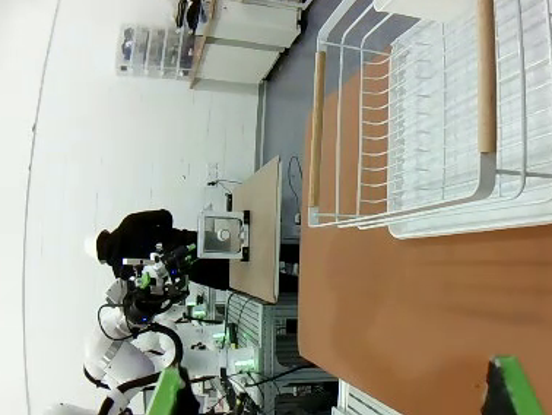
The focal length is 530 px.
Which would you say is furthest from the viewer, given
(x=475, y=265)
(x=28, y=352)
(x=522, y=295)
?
(x=28, y=352)

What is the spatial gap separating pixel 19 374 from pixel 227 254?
11.693 feet

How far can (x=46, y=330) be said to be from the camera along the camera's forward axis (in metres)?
5.00

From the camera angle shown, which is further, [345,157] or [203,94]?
[203,94]

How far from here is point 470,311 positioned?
1.901ft

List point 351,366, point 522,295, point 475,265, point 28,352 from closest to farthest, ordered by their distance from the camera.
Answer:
1. point 522,295
2. point 475,265
3. point 351,366
4. point 28,352

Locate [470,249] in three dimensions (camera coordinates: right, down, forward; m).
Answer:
(0.228, 0.048, 0.592)

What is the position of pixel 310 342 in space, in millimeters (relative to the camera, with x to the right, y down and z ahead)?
(72, 298, 1146)

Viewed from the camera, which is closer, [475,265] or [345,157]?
[475,265]

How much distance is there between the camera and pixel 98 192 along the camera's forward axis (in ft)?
17.22

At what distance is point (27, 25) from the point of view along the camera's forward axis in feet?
16.67

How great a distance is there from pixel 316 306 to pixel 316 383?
135.5 cm

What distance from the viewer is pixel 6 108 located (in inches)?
197.03

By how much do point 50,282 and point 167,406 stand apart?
546.5 cm

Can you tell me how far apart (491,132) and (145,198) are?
206.53 inches

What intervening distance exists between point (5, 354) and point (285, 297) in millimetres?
4062

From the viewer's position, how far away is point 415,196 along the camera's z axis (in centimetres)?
72.0

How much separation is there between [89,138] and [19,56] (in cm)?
122.2

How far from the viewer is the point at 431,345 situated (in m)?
0.66

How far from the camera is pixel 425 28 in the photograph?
2.414 feet

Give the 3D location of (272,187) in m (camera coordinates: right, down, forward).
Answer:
(-0.017, -0.082, 2.200)

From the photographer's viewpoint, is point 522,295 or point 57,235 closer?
point 522,295

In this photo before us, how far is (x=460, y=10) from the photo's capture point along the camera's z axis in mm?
549
